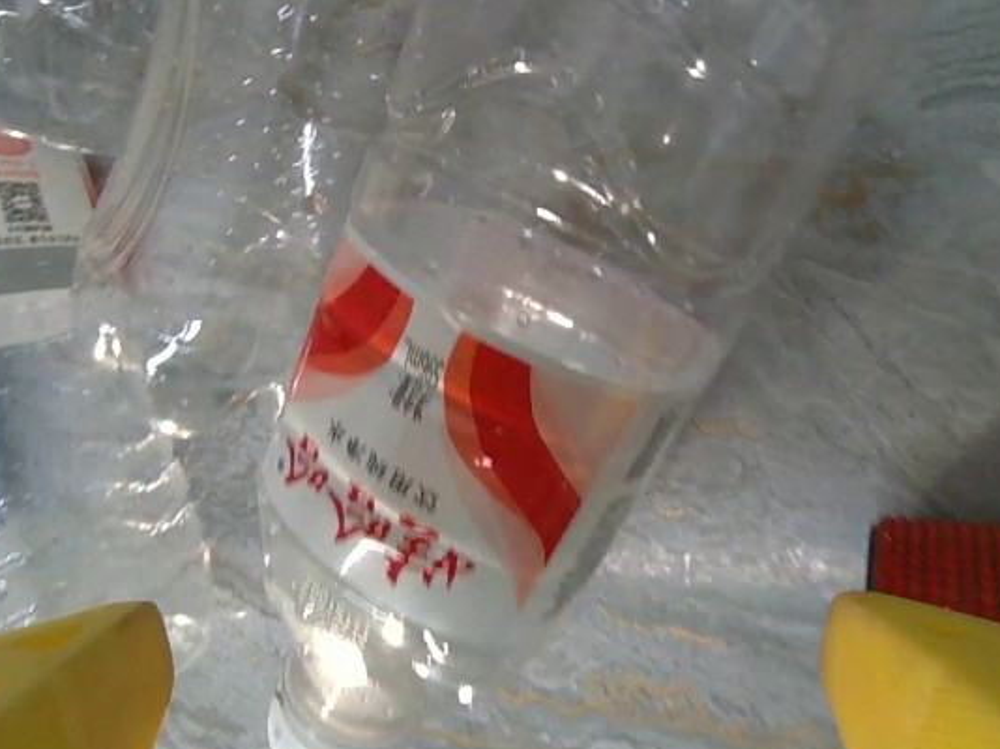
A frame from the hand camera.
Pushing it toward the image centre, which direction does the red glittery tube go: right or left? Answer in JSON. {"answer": "left"}
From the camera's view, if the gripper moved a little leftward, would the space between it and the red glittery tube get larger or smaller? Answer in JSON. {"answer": "larger"}
